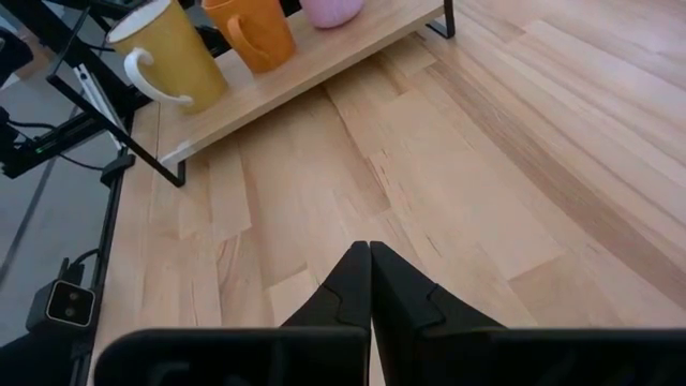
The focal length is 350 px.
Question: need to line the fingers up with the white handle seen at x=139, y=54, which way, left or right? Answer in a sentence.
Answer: It's left for the white handle seen at x=139, y=54.

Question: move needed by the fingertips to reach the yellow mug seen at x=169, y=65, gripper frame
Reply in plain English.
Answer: Looks like 21.1 cm to the left, 5.6 cm up and 33.9 cm forward.

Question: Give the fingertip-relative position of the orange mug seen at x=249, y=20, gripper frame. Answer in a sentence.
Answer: I'd say 11.5 cm to the left, 10.4 cm up and 34.7 cm forward.

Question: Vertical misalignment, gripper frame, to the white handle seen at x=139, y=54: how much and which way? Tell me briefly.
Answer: Around 6.8 cm up, I think.

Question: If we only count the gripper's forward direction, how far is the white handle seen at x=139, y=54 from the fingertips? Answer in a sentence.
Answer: I'd say 31.4 cm.

